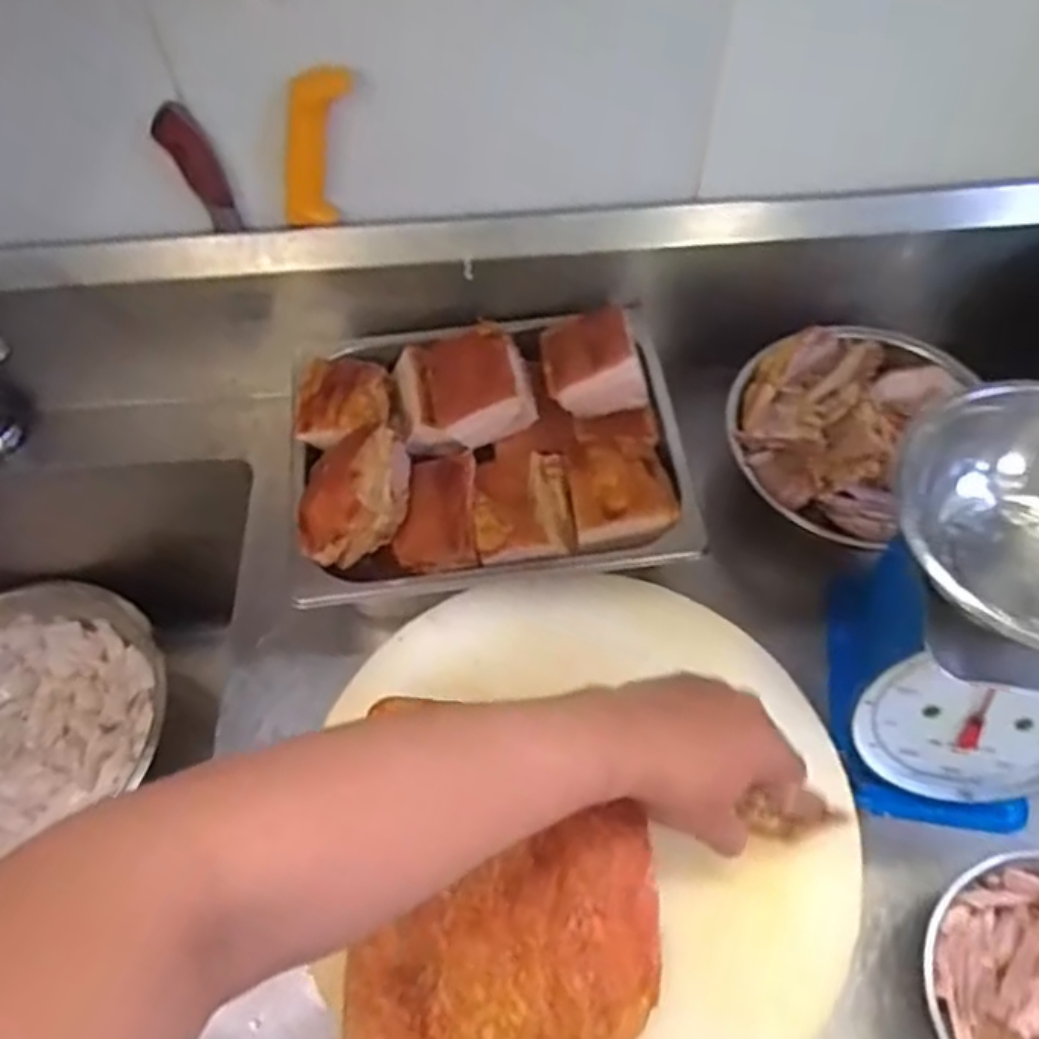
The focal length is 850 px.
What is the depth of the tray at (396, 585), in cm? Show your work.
Endpoints: (288, 495), (679, 427)
Actual span ≈ 32.2 cm
Span in the image = √((679 − 288)² + (495 − 427)²) = 397 px
Depth = focal length × actual span / span in the image = 850 × 32.2 / 397 = 68.9 cm
